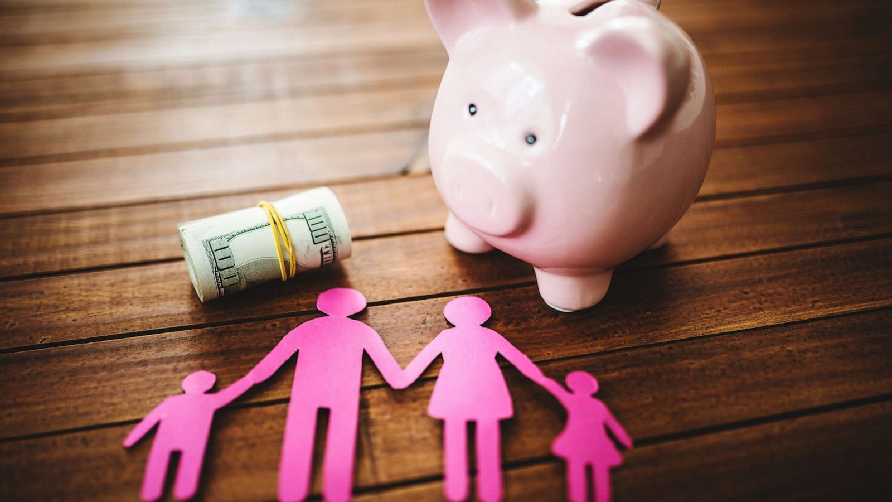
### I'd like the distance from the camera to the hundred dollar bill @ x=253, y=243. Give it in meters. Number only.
0.381

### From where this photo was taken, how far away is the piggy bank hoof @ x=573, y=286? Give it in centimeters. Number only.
37.8

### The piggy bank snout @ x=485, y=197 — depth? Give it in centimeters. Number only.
34.1

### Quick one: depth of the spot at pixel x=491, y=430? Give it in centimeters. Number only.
33.6

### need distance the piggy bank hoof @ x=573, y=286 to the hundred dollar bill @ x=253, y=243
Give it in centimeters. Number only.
13.0

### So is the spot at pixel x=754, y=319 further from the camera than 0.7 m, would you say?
nope

